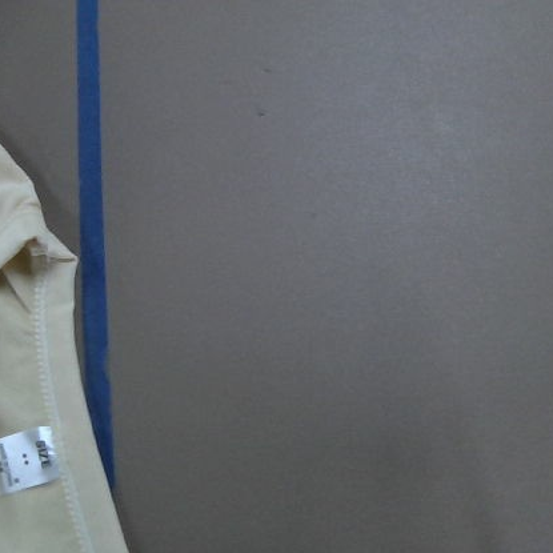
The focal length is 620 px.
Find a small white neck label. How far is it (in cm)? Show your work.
Location: (28, 461)
Opposite edges: (20, 432), (32, 486)
Size in pixels = √((32 - 20)² + (486 - 432)²) = 55 px
Actual size ≈ 2.1 cm
Distance = focal length × actual size / size in pixels = 620 × 2.1 / 55 = 23.7 cm
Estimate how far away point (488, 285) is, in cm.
23.1
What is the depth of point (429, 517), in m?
0.213
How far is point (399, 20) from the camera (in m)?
0.263
